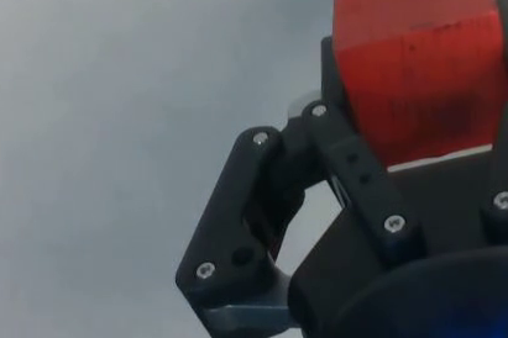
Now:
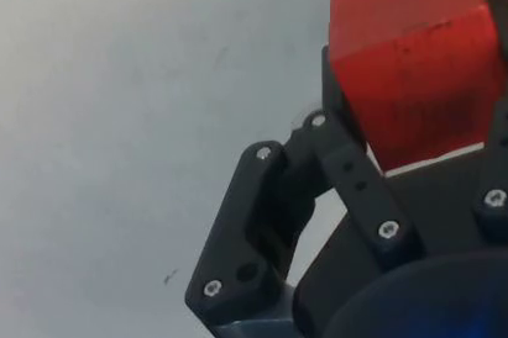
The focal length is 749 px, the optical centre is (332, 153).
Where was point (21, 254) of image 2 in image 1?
[168, 334]
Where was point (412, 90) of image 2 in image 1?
moved
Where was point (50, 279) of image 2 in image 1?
out of view
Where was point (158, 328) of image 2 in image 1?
out of view
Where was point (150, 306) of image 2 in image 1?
out of view
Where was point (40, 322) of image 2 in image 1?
out of view
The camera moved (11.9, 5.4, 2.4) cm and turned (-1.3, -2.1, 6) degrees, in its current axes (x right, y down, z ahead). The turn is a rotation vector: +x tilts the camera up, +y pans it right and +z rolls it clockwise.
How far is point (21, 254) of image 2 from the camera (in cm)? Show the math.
In image 1: (168, 334)
Lens distortion: small
With the camera's turn undone = (168, 334) rotated by (1.3, 2.1, -6) degrees = (216, 329)
Shift in x = 216 - 21 = 195 px
Pixels from centre = 216 - 332 = -116 px
Depth = (focal length * move right - pixels from centre * move ahead) / shift = (749 * 11.9 - (-116) * 2.4) / 195 = (8913.1 - (-278.4)) / 195 = 9191.5 / 195 = 47.1 cm
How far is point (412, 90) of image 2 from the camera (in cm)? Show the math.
In image 1: it moved, so can't triangulate
Estimated depth ≈ 19.7 cm
